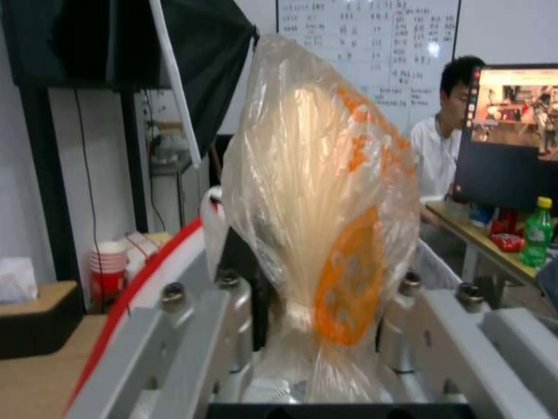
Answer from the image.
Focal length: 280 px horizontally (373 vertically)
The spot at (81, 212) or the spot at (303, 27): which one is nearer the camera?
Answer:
the spot at (81, 212)
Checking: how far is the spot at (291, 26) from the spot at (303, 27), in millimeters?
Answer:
approx. 97 mm
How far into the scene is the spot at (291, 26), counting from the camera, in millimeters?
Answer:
approx. 2192 mm
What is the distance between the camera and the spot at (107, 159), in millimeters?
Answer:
approx. 1060 mm
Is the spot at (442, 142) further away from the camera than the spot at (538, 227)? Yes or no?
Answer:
yes
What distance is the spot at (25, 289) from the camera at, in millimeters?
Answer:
approx. 584 mm
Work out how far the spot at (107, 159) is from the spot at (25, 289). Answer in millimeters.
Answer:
approx. 560 mm
